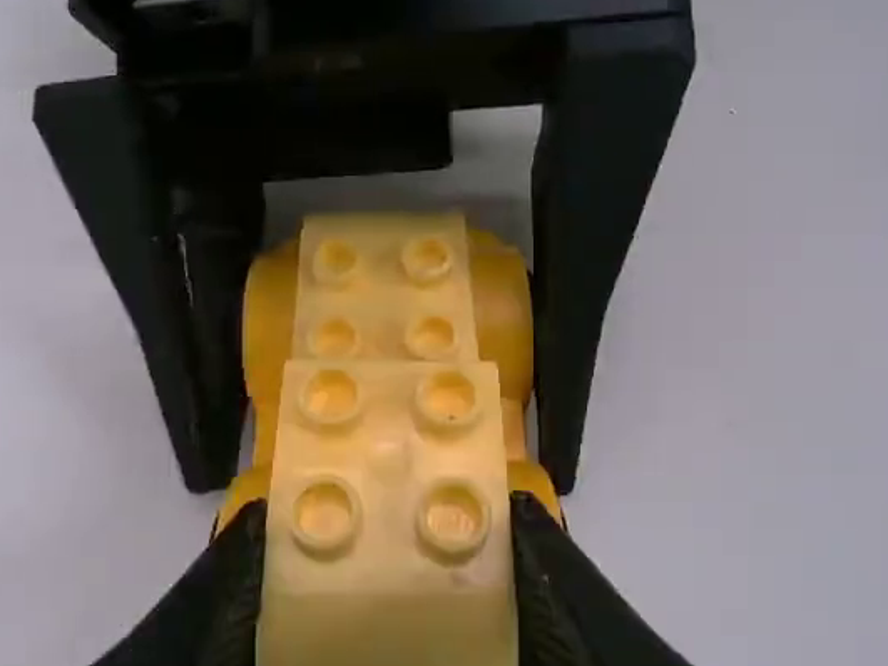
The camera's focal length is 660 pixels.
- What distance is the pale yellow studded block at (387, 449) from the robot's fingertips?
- 1.4 centimetres
